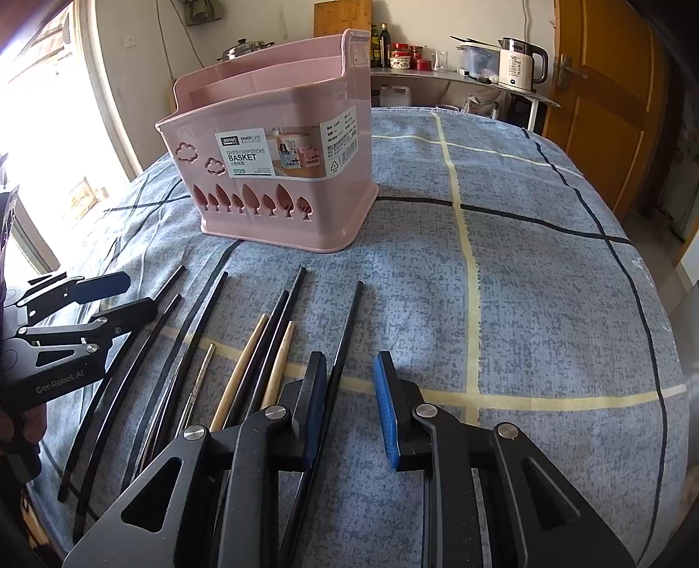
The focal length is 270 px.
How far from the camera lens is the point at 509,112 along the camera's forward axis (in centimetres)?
98.9

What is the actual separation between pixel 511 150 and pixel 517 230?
0.199 metres

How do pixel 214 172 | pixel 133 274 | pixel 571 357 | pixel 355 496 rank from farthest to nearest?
1. pixel 133 274
2. pixel 214 172
3. pixel 571 357
4. pixel 355 496

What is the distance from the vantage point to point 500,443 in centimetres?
5.9

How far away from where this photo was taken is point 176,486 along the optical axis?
4.5 cm

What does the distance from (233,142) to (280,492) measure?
0.612ft

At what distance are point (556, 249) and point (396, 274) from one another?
0.441 feet

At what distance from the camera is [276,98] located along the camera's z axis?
103 mm

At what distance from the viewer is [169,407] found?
0.383 ft

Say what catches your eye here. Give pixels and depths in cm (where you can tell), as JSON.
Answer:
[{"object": "tablecloth", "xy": [546, 306], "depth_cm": 13.2}, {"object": "pink divided chopstick basket", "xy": [280, 166], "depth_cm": 14.0}, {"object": "wooden door", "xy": [612, 101]}, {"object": "kettle", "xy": [520, 66]}]

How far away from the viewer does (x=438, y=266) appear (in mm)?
160

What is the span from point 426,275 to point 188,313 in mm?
155

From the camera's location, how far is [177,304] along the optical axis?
6.40 inches

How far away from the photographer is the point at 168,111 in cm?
93.0

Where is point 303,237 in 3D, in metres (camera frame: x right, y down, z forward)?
(-0.030, -0.038, 0.178)

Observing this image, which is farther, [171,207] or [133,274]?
[171,207]

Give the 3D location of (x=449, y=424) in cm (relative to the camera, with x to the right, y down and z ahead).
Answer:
(3.1, 4.0, 7.1)

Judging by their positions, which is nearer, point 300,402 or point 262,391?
point 300,402
